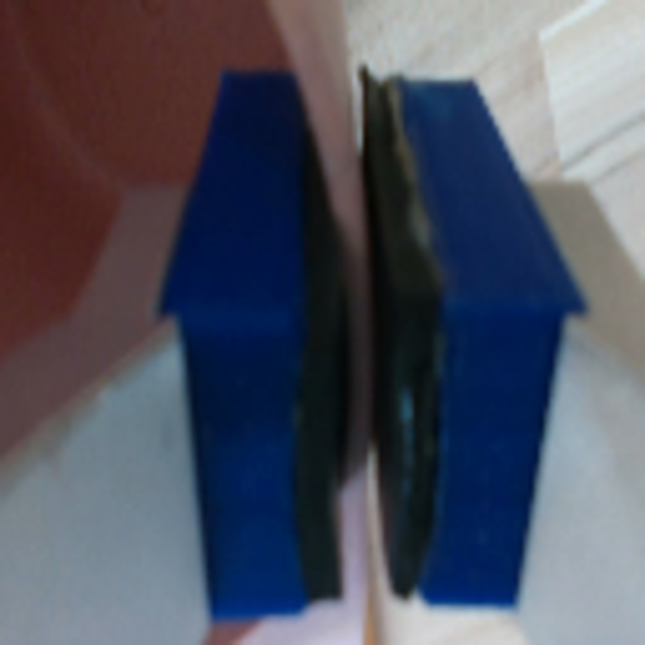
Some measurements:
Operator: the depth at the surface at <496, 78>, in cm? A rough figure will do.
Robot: 16 cm
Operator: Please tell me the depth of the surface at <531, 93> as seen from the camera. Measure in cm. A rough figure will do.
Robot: 16 cm
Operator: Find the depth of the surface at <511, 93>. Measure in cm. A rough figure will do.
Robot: 16 cm
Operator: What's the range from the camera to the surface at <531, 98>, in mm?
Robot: 156 mm
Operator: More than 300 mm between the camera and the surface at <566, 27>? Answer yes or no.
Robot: no
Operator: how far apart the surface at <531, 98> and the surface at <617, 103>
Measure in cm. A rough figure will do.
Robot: 2 cm
